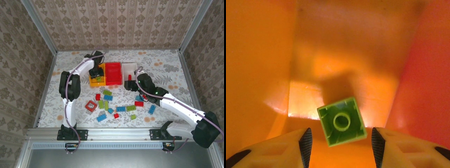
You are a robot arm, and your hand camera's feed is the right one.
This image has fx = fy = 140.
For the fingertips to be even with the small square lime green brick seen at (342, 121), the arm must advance 2.4 centimetres.
